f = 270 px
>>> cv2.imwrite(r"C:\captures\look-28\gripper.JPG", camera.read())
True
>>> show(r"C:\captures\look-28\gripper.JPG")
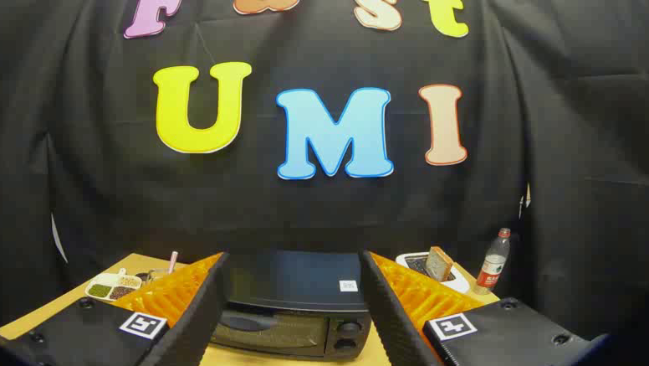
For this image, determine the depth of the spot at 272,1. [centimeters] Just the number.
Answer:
59.9
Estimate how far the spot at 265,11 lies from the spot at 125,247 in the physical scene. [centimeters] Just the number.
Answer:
97.4
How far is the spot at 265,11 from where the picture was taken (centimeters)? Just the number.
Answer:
61.5
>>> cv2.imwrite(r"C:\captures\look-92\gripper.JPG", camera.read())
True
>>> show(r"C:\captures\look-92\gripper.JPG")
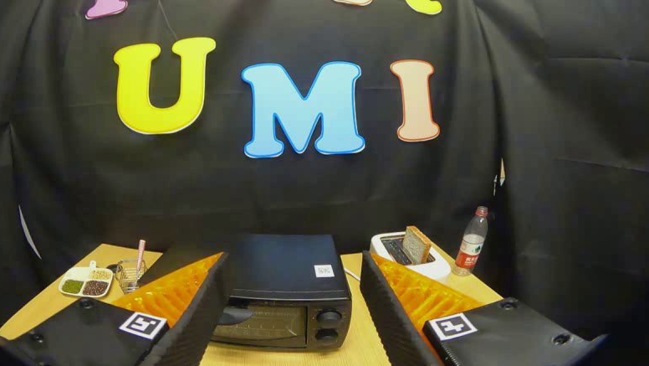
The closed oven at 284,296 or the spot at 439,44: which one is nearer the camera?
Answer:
closed oven at 284,296
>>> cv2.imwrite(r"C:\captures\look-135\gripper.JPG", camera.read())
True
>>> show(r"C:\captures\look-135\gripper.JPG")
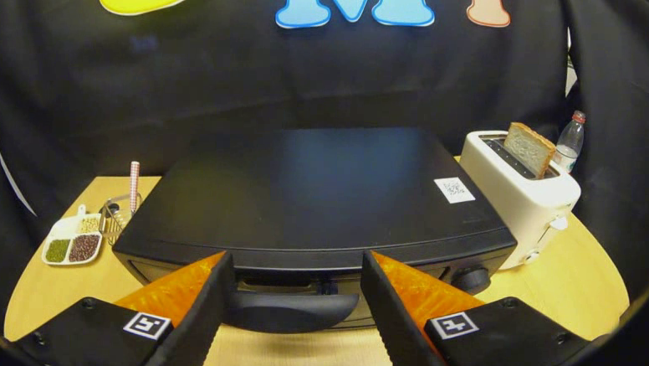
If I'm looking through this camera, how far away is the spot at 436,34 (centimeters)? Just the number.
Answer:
48.0
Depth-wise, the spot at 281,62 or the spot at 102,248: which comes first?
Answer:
spot at 102,248
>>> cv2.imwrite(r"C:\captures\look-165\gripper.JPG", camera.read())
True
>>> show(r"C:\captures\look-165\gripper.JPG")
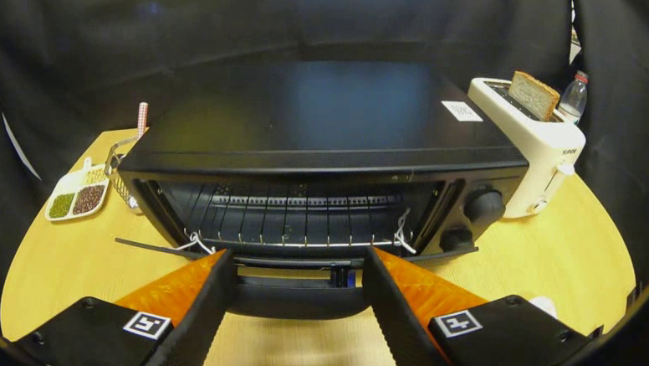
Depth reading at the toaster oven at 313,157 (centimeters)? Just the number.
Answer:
17.4
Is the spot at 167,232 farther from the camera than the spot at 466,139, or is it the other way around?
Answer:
spot at 167,232
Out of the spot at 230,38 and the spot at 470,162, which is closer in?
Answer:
spot at 470,162
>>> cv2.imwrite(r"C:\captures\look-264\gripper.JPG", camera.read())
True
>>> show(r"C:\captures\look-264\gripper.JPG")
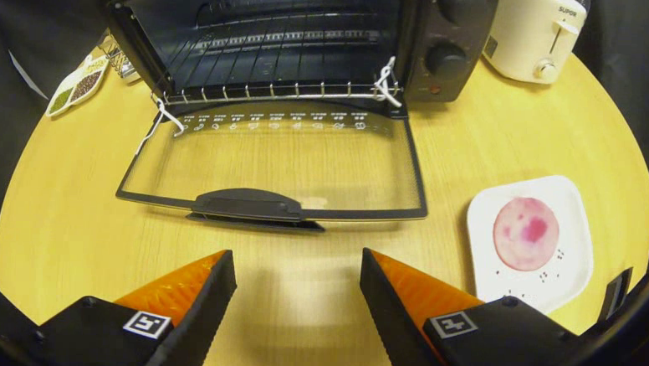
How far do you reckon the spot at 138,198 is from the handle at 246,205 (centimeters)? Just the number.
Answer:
10.8
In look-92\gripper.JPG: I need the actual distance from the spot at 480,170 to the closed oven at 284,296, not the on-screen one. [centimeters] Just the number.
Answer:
81.0
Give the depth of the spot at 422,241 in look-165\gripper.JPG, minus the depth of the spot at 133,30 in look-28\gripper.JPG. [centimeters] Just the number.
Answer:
-30.2
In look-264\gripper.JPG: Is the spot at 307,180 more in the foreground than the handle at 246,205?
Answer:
no
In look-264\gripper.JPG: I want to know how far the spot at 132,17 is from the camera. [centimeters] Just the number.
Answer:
13.6
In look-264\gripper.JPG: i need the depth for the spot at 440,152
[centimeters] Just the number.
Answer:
23.8
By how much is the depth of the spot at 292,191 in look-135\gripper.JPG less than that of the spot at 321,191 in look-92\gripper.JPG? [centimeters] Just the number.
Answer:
54.1
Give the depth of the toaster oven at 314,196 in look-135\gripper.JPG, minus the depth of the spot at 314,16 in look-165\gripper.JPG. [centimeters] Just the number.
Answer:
-21.0
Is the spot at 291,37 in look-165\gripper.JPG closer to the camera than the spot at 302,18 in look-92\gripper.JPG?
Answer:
yes
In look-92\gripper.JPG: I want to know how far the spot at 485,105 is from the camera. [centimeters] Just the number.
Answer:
78.3
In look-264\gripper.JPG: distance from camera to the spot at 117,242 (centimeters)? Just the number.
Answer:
19.9
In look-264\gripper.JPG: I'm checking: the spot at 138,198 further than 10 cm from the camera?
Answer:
yes
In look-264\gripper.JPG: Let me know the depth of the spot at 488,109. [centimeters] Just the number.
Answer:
26.4
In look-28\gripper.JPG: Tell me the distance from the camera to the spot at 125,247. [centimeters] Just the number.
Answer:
69.2
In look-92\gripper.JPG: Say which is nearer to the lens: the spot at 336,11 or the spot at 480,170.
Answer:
spot at 336,11
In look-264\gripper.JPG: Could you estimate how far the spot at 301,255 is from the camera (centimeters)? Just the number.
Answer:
19.6
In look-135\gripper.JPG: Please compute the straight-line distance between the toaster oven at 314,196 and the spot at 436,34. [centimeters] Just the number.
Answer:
53.0
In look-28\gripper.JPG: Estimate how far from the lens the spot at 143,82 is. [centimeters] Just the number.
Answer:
60.6
